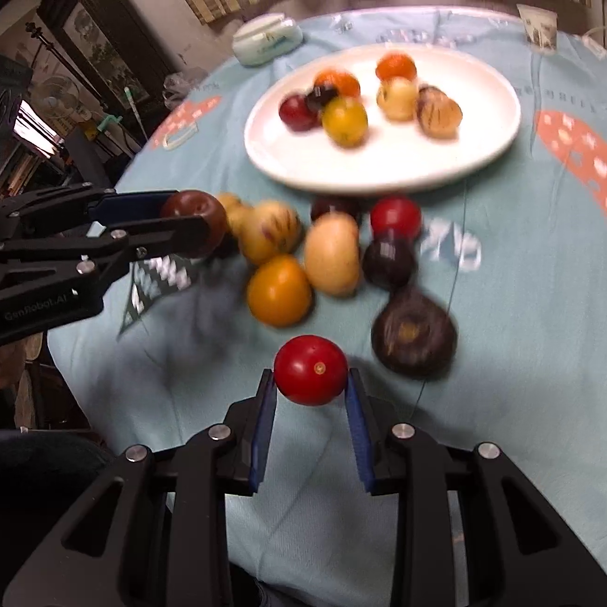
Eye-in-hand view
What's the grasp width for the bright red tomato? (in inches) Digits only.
1.2
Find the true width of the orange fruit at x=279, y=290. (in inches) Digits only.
1.5
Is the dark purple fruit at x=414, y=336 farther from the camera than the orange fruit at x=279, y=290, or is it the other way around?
orange fruit
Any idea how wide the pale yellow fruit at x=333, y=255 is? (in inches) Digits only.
1.2
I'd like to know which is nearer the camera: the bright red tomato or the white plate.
bright red tomato
